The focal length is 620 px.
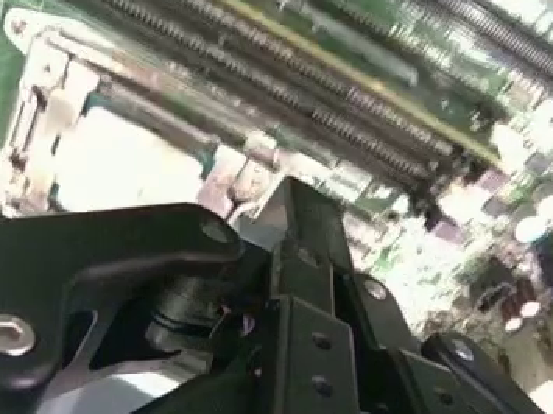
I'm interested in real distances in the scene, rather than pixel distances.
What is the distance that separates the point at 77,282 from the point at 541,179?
0.148 metres

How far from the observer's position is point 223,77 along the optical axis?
0.181 metres

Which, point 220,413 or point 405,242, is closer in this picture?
point 220,413

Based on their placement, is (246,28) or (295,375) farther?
(246,28)

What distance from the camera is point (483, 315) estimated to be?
0.719 ft

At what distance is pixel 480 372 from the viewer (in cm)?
11.6

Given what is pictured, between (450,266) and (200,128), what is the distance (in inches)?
3.76

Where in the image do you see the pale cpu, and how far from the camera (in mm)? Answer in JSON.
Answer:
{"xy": [125, 159], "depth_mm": 195}

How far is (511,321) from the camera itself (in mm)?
204

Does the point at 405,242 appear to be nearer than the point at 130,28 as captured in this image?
No

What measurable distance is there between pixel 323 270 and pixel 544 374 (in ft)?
0.371

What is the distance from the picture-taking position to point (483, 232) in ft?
0.657

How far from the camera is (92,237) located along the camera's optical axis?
0.314 feet

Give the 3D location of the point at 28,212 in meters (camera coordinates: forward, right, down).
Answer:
(0.215, -0.087, 0.002)

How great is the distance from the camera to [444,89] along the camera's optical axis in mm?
173

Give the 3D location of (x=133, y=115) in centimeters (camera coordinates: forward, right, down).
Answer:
(18.8, -4.4, -2.8)

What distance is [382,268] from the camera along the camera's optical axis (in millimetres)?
211

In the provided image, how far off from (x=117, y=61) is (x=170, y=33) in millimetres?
19
